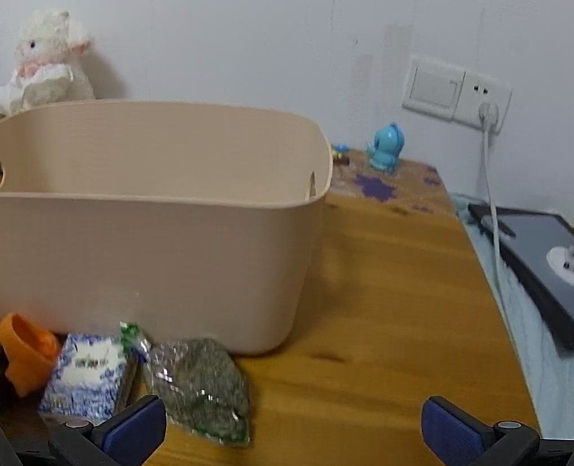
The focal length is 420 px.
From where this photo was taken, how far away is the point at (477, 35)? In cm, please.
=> 57.4
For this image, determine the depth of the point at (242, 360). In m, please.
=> 0.272
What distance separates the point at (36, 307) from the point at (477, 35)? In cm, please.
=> 68.0
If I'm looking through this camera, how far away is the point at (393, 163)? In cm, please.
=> 62.1
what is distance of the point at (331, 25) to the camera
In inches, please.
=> 23.8
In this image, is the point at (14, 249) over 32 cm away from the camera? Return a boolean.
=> false
